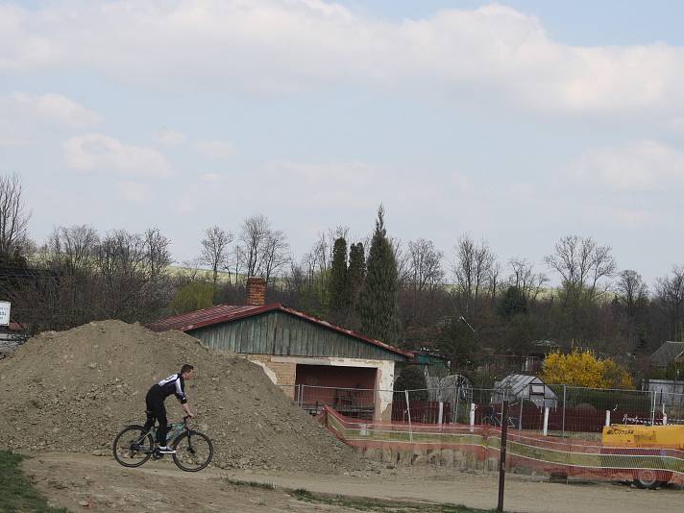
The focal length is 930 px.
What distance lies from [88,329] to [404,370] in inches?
1032

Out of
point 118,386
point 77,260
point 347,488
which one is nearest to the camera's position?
point 347,488

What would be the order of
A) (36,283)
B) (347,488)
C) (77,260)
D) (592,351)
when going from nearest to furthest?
1. (347,488)
2. (36,283)
3. (77,260)
4. (592,351)

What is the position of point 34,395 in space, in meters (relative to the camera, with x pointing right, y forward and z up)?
(-7.76, 23.41, -3.50)

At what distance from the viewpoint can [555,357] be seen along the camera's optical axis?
60.1 m

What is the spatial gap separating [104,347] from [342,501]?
34.8 feet

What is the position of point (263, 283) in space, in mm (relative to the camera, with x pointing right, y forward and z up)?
(-3255, 38668, -1139)

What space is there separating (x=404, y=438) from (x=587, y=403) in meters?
20.2

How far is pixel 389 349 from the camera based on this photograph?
1398 inches

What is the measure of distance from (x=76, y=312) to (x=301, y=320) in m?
8.60

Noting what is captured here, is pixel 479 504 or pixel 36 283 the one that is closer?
pixel 479 504

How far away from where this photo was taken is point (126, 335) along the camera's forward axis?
2607 centimetres

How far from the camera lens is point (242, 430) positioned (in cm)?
2381

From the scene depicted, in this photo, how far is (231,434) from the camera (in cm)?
2344

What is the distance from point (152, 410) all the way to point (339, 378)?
63.6ft

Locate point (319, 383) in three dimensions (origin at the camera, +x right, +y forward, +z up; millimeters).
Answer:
(-905, 37307, -5104)

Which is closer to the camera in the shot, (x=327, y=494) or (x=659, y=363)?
(x=327, y=494)

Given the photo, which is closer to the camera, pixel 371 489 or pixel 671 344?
pixel 371 489

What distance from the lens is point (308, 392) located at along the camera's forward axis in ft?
117

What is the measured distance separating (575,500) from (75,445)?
11.7 m

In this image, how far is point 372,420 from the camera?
34.2 metres

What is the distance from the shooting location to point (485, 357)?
6525 centimetres

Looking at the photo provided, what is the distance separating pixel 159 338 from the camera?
2667cm
